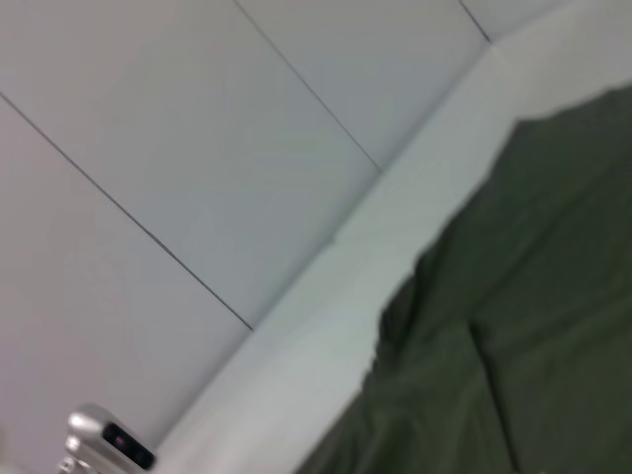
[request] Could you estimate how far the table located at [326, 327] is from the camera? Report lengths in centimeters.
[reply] Approximately 77.0 centimeters.
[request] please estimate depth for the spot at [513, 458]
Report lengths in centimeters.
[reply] I'd say 38.8 centimeters.
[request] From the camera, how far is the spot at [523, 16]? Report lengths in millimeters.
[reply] Roughly 1144 millimeters from the viewpoint.
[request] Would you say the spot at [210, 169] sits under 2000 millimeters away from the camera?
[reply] yes
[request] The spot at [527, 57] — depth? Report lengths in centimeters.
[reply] I'd say 99.7 centimeters.
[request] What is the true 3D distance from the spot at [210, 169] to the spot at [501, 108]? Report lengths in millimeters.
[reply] roughly 465 millimeters
